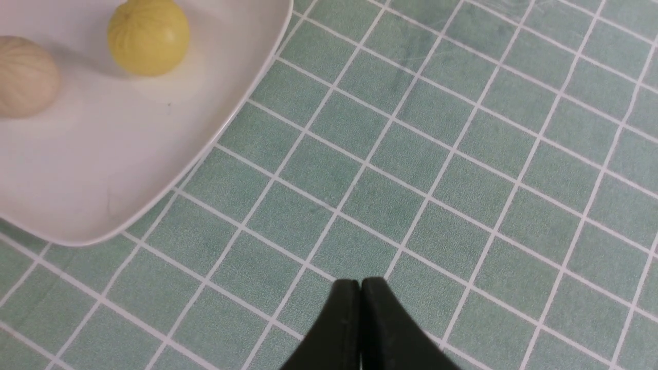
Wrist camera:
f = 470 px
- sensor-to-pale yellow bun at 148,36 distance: 11.8 inches
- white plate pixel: 103,174
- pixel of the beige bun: 25,76
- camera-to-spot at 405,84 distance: 13.9 inches
